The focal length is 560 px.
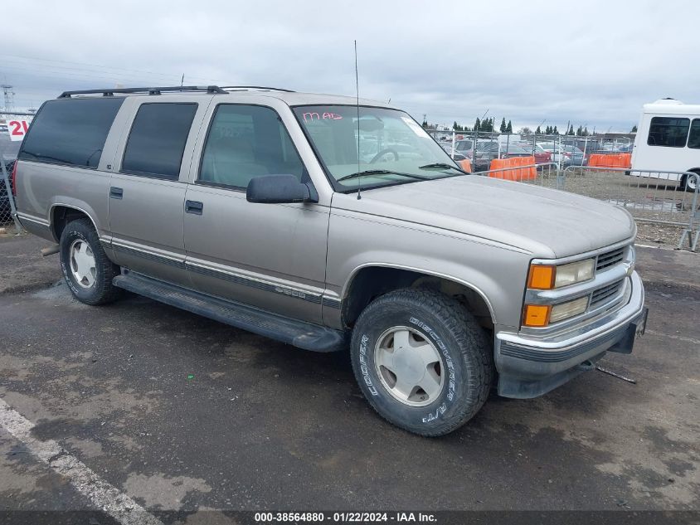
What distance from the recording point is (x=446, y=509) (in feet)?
9.02

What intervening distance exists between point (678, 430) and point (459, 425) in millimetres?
1473

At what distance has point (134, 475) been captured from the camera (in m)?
2.97

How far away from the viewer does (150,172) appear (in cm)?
452

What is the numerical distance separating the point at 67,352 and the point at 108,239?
3.40 ft

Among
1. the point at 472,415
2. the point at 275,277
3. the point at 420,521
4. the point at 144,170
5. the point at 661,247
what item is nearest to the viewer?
the point at 420,521

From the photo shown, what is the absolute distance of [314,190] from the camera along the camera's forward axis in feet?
11.5

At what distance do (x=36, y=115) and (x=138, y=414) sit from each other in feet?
12.2

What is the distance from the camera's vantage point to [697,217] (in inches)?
348

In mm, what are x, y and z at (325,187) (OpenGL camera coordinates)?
(-154, 470, -3506)

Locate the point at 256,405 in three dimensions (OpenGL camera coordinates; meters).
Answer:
(-0.62, -0.95, -3.73)

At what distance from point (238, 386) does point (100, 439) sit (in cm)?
99

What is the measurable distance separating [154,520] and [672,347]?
4302 millimetres

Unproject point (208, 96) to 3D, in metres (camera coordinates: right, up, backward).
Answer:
(-1.09, 1.28, -4.30)

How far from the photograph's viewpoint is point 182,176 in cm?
426

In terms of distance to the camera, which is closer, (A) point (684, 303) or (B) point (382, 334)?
(B) point (382, 334)

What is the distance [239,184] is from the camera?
3945 mm

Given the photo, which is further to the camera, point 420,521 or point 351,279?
point 351,279

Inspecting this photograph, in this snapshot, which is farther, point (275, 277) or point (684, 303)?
point (684, 303)

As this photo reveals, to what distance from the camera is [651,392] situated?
400cm

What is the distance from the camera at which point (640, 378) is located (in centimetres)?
422

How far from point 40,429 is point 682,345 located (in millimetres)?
4980

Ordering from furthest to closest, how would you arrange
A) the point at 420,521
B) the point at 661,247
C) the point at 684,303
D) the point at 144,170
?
1. the point at 661,247
2. the point at 684,303
3. the point at 144,170
4. the point at 420,521
